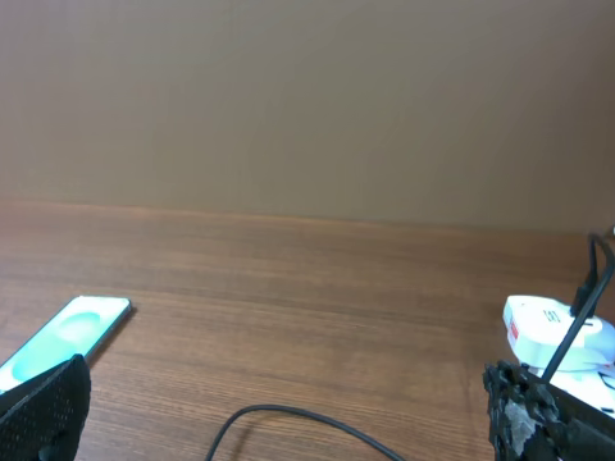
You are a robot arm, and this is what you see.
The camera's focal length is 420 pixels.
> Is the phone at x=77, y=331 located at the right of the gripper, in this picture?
No
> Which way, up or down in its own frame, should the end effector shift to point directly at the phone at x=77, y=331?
Down
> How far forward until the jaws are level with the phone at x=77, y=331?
246 millimeters
